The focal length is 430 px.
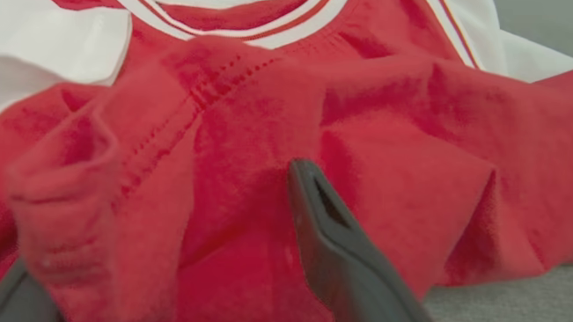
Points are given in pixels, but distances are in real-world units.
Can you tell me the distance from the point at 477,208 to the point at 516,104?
46 mm

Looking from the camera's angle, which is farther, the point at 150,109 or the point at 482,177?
the point at 482,177

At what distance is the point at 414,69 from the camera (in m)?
0.147

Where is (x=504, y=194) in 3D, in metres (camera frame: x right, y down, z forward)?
(0.069, 0.011, 0.155)

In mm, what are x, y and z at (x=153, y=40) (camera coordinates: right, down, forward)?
(-55, -52, 172)

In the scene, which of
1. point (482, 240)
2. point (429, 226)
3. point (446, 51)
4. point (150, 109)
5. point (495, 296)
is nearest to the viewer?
point (150, 109)

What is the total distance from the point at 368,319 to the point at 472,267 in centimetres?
8.6

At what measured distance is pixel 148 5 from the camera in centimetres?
18.4

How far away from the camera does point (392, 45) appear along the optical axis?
0.714 feet

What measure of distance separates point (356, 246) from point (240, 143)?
4.0cm

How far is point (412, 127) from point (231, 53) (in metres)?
0.068

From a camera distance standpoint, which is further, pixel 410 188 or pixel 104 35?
pixel 104 35

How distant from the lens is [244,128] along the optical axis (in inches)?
4.23

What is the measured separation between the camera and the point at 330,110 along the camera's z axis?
0.127 metres

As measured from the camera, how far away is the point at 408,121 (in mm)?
149

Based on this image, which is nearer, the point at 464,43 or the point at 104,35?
the point at 104,35

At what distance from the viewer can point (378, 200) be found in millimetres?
116

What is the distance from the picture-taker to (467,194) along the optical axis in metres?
0.127

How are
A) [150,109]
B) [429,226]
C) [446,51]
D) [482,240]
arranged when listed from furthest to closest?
[446,51], [482,240], [429,226], [150,109]

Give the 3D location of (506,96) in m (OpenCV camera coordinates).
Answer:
(0.072, -0.022, 0.160)

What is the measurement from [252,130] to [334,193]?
1.07 inches

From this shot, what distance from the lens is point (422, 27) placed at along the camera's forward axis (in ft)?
0.845

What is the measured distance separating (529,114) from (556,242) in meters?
0.044
